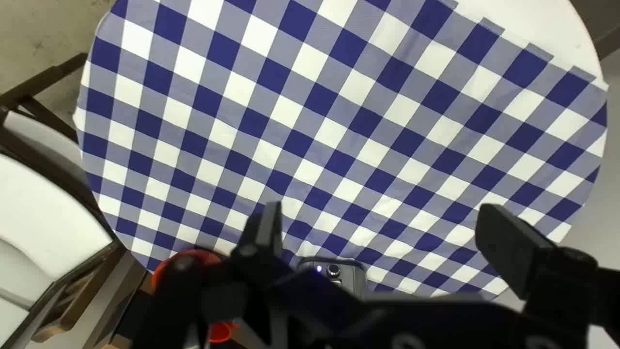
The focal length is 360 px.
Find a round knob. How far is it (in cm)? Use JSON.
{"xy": [332, 269], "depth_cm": 70.4}
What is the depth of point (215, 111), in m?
0.578
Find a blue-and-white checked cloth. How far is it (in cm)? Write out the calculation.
Location: (371, 110)
Opposite edges: (75, 114), (599, 163)
Apparent size = √((599 - 75)² + (163 - 114)²) = 526 px
True size ≈ 87.4 cm
Distance from the camera = focal length × true size / apparent size = 360 × 87.4 / 526 = 59.8 cm
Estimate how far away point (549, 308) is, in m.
0.086
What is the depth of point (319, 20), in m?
0.489
